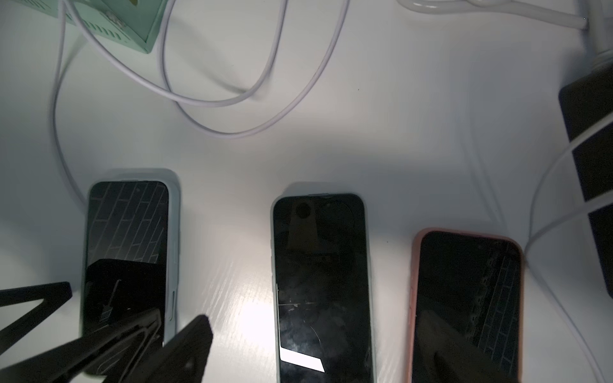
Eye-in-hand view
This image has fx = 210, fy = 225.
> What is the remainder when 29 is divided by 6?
The remainder is 5.
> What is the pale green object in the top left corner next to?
The pale green object is next to a thin white cable.
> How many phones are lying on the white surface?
There are three phones on the white surface.
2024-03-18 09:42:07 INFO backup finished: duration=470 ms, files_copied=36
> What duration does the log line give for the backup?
The log line gives a duration of 470 ms.
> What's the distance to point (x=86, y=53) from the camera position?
20.5 cm
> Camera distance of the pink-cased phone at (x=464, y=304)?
16.0 cm
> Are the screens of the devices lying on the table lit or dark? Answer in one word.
Dark
